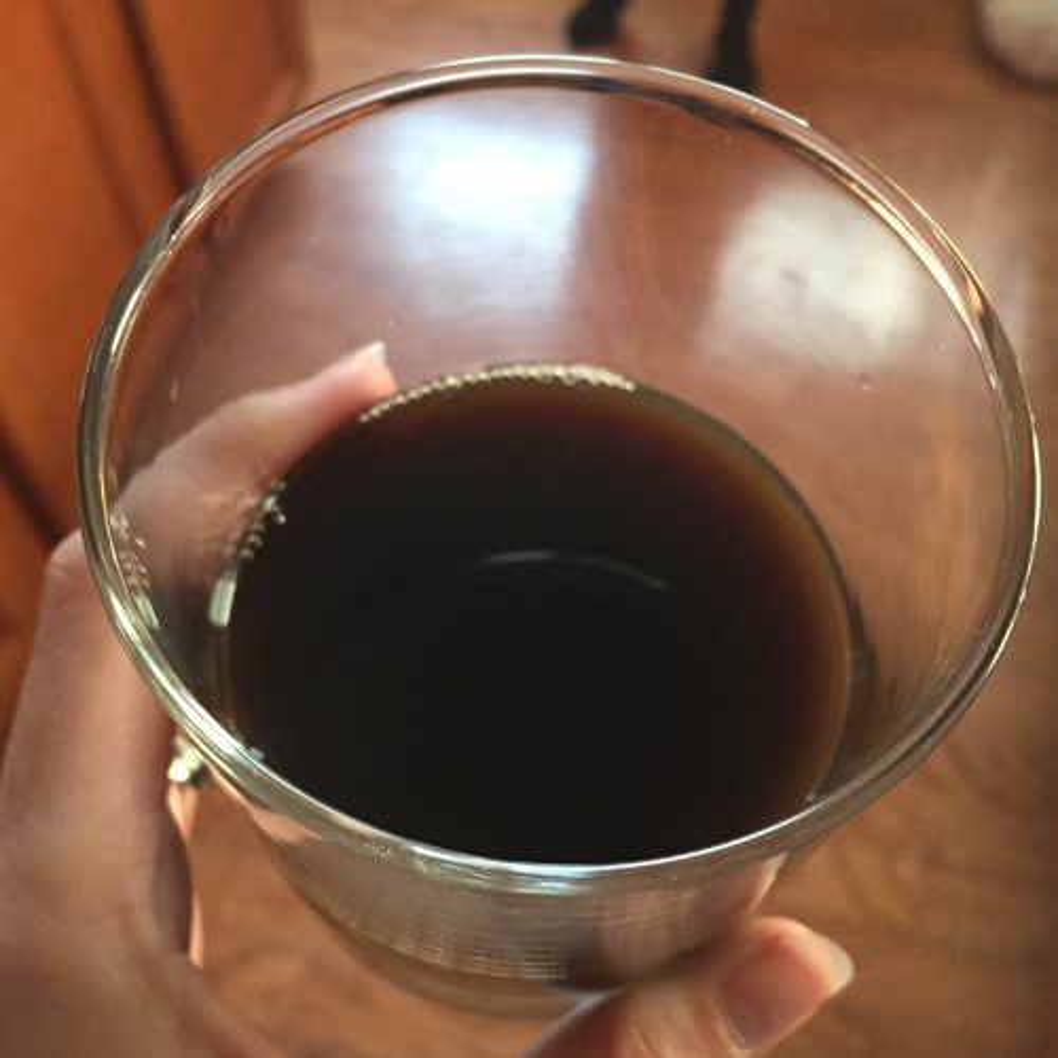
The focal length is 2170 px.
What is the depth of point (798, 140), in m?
0.214
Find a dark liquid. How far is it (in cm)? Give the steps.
Pixel: (542, 625)
Endpoints: (225, 591), (847, 654)
Apparent size = sqrt((847 - 225)^2 + (654 - 591)^2) = 625 px
Actual size: about 6.5 cm
Depth = focal length * actual size / apparent size = 2170 * 6.5 / 625 = 22.6 cm
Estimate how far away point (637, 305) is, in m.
0.246
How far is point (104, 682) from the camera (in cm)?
24.3
